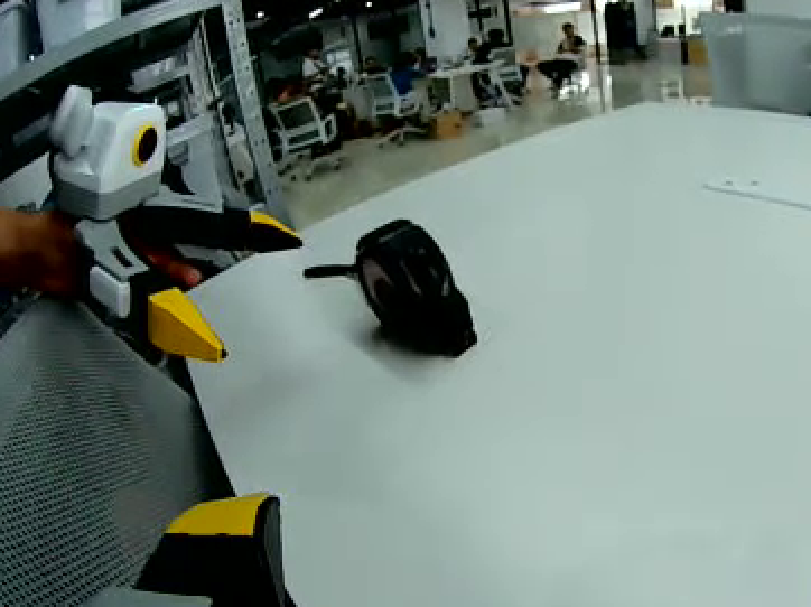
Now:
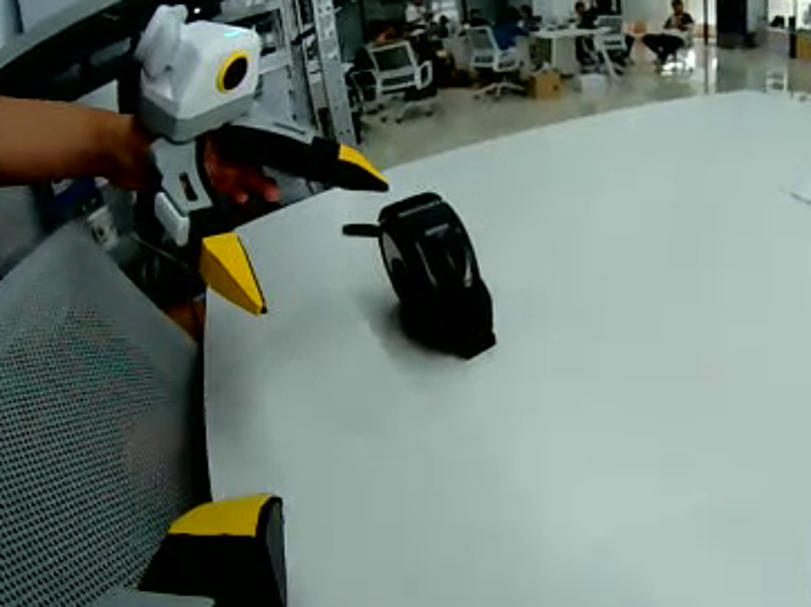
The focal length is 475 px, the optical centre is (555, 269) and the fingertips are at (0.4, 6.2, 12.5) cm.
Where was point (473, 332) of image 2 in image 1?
[458, 333]
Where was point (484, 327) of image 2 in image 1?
[466, 328]
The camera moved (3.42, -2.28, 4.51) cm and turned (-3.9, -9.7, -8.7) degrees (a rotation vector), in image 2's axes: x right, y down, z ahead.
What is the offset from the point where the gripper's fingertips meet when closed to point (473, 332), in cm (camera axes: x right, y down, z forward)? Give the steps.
Match in image 1: (458, 333)
Lens distortion: small
Without the rotation = (458, 333) rotated by (3.9, 9.7, 8.7) degrees = (534, 290)
Disparity in x = 534 - 473 = 61 px
Pixels from centre = 534 - 555 = -21 px
Depth = (focal length * move right - pixels from centre * move ahead) / disparity = (475 * 3.42 - (-21) * 4.51) / 61 = (1624.5 - (-94.71)) / 61 = 1719.21 / 61 = 28.2 cm
Right of the camera = (x - centre x) * depth / focal length = (473 - 555) * 28.2 / 475 = -4.9 cm
Down from the camera = (y - centre y) * depth / focal length = (332 - 269) * 28.2 / 475 = 3.7 cm
From the fingertips = (right, down, depth) - fingertips = (-4.9, 3.7, 28.2) - (0.4, 6.2, 12.5) = (-5.3, -2.5, 15.7) cm
Is that point where the fingertips would close? no
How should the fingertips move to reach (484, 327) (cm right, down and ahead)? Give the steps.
Match in image 1: (466, 328)
Lens distortion: small
Without the rotation = (466, 328) rotated by (3.9, 9.7, 8.7) degrees = (542, 287)
Disparity in x = 542 - 484 = 58 px
Pixels from centre = 542 - 555 = -13 px
Depth = (focal length * move right - pixels from centre * move ahead) / disparity = (475 * 3.42 - (-13) * 4.51) / 58 = (1624.5 - (-58.63)) / 58 = 1683.13 / 58 = 29.0 cm
Right of the camera = (x - centre x) * depth / focal length = (484 - 555) * 29.0 / 475 = -4.3 cm
Down from the camera = (y - centre y) * depth / focal length = (327 - 269) * 29.0 / 475 = 3.5 cm
From the fingertips = (right, down, depth) - fingertips = (-4.3, 3.5, 29.0) - (0.4, 6.2, 12.5) = (-4.7, -2.7, 16.5) cm
Is that point where the fingertips would close? no
